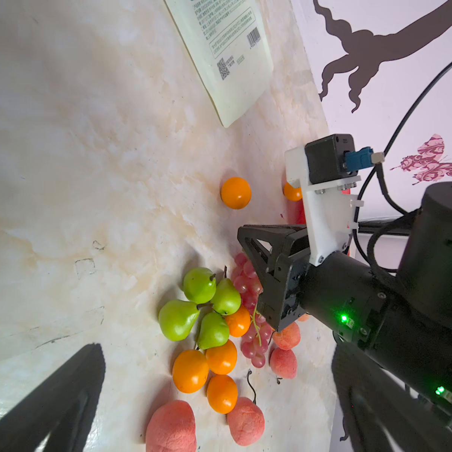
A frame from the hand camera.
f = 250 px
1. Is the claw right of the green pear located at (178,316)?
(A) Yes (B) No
(A) Yes
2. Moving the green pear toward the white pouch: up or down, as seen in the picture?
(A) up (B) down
(A) up
